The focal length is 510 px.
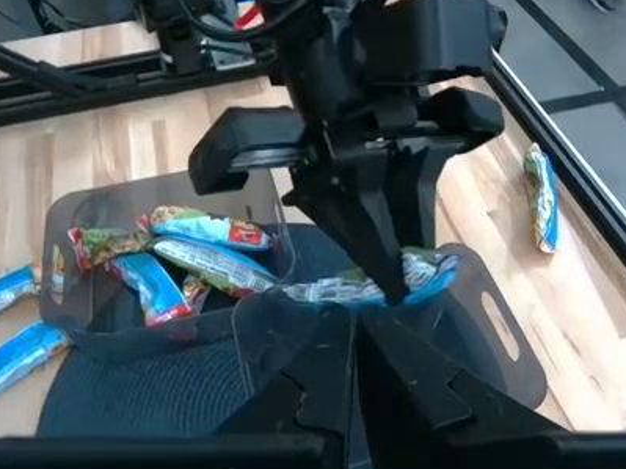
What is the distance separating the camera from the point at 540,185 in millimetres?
512

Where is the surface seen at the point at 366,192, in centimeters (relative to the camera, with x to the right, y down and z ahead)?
(2.6, -2.0, 24.8)

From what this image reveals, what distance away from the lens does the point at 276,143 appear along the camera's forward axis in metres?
0.217

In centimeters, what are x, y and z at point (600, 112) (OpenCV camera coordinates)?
(106.0, -45.1, 188.5)

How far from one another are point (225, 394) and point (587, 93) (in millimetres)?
2012

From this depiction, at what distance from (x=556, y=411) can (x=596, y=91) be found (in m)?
1.917

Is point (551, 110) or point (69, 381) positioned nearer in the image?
point (69, 381)

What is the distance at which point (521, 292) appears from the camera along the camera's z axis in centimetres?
46.8

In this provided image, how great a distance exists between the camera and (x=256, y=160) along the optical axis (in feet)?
0.729

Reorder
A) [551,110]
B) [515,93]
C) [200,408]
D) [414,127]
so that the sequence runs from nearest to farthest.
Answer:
1. [414,127]
2. [200,408]
3. [515,93]
4. [551,110]

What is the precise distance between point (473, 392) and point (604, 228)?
1.666ft

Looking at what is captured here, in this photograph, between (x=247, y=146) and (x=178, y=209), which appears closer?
(x=247, y=146)

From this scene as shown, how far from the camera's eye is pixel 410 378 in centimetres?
7.2

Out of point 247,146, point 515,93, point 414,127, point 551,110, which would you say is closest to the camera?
point 247,146

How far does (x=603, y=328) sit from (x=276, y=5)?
15.02 inches

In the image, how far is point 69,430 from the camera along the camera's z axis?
1.315 ft

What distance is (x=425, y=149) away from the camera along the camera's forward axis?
0.875 ft

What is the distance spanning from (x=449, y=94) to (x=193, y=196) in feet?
0.860

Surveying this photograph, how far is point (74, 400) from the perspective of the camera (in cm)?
41.5

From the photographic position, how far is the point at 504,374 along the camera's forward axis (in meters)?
0.375

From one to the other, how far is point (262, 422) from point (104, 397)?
1.338ft

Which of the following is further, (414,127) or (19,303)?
(19,303)

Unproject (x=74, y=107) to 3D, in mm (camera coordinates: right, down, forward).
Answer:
(-294, -156, 633)
